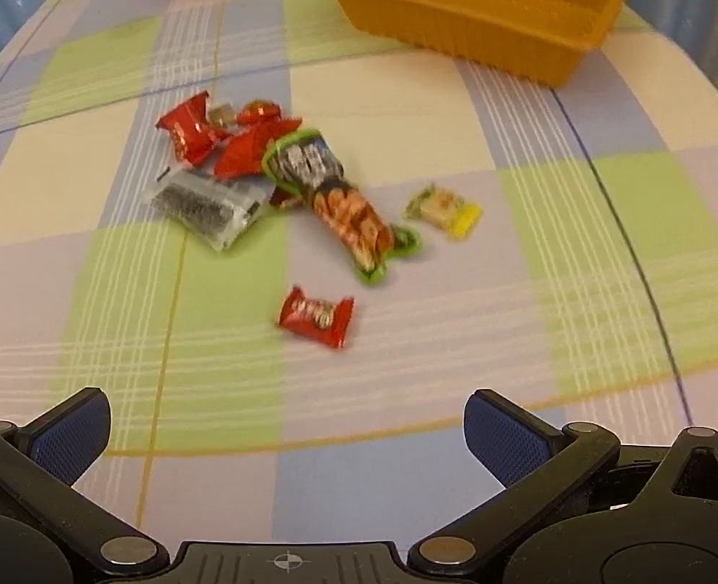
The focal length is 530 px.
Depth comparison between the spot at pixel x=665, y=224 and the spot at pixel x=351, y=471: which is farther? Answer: The spot at pixel x=665, y=224
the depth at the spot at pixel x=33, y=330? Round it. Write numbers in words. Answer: Thirty-two centimetres
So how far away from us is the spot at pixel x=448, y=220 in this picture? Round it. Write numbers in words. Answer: Thirty-three centimetres
